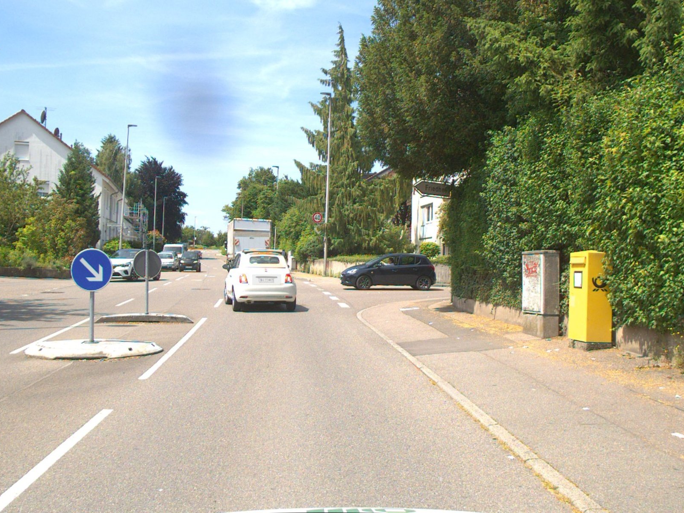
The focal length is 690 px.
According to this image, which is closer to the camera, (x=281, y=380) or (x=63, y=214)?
(x=281, y=380)

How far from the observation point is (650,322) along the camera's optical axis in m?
8.65

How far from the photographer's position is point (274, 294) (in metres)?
17.1

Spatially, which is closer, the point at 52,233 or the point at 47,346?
the point at 47,346

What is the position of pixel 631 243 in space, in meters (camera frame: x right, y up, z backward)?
(3.71, 0.15, -8.97)

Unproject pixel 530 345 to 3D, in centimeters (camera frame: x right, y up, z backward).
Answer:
(278, -125, -1030)

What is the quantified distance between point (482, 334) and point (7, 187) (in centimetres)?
3027

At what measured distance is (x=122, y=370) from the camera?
883 cm

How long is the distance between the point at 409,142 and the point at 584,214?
5.53 metres

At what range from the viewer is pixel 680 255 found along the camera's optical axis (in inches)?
315

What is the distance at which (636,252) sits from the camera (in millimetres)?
8940

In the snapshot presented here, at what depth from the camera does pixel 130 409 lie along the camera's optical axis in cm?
656

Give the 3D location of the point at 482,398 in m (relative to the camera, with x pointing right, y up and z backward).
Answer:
(1.43, -1.39, -7.10)

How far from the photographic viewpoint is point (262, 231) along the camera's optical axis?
46.7 m

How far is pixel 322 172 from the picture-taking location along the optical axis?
46.1 metres

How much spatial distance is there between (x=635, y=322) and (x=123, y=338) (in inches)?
322

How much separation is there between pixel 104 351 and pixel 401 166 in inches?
342

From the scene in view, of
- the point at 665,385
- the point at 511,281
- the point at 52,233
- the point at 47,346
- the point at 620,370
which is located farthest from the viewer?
the point at 52,233

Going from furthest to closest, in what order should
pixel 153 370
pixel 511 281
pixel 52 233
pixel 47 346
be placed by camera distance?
pixel 52 233 → pixel 511 281 → pixel 47 346 → pixel 153 370

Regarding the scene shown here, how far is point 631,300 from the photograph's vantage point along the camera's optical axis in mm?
8933

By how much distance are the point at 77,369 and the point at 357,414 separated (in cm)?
420

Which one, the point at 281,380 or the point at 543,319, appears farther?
the point at 543,319

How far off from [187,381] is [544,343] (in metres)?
5.54
